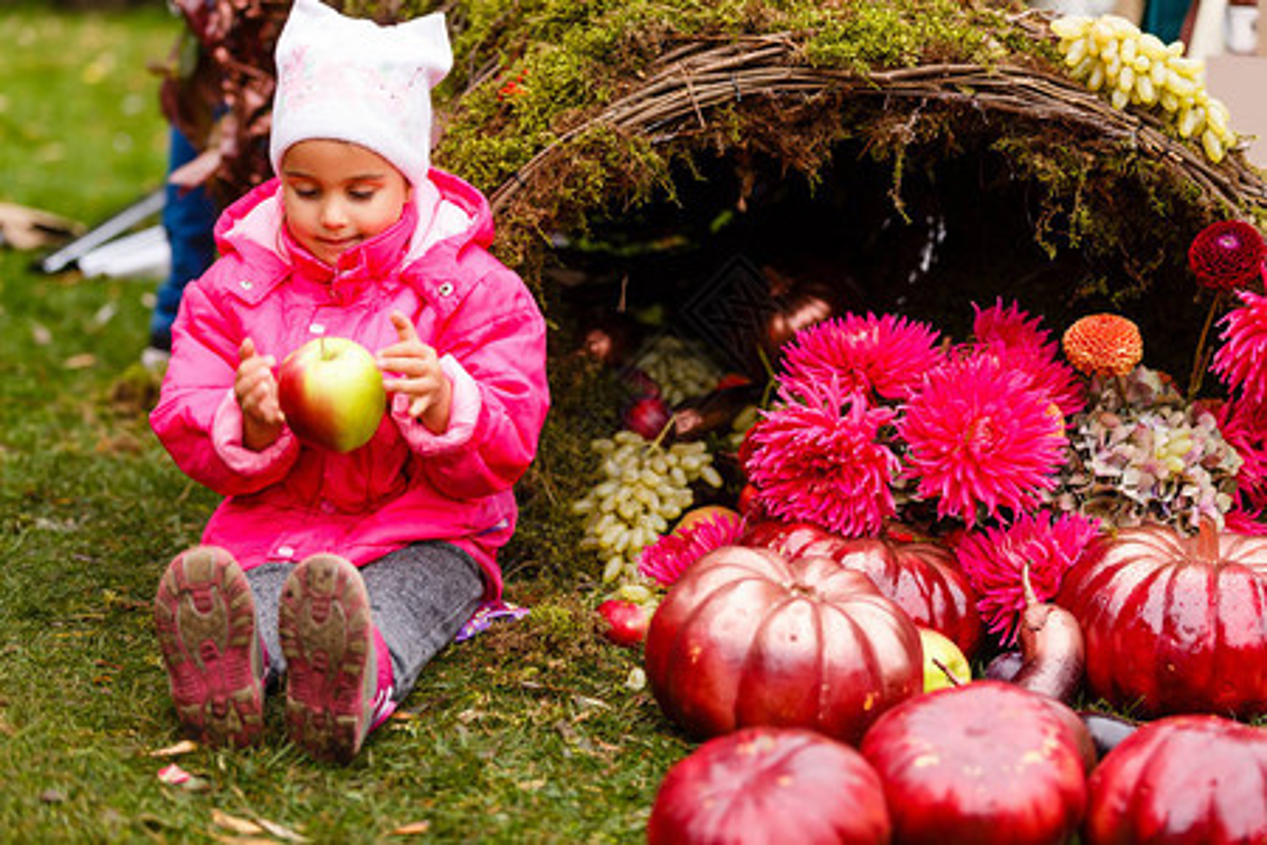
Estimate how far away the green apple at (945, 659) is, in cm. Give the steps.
Opposite edges: (928, 628), (928, 692)
True size ≈ 12.7 cm
Size in the image = 692 - 628 = 64 px
Focal length ≈ 1400 px
Distance = focal length · true size / size in the image = 1400 · 12.7 / 64 = 277.8 cm
